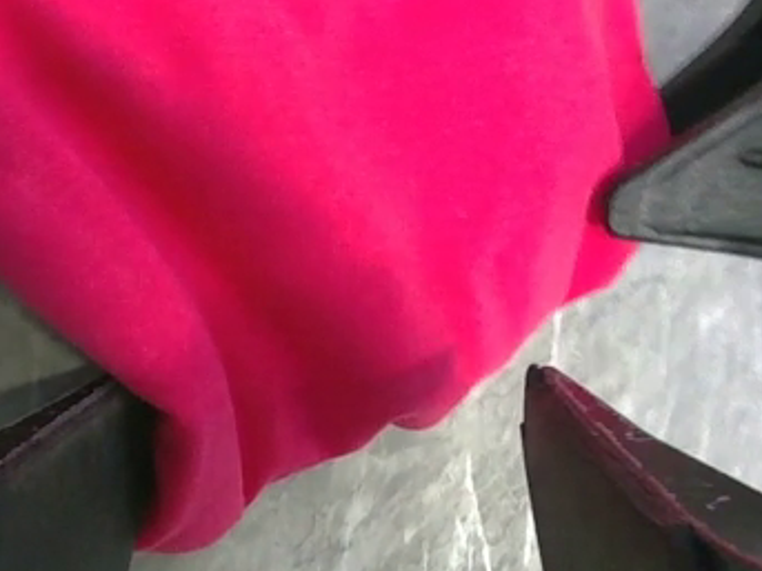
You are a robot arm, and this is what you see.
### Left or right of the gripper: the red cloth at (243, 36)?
Going by the photo, left.

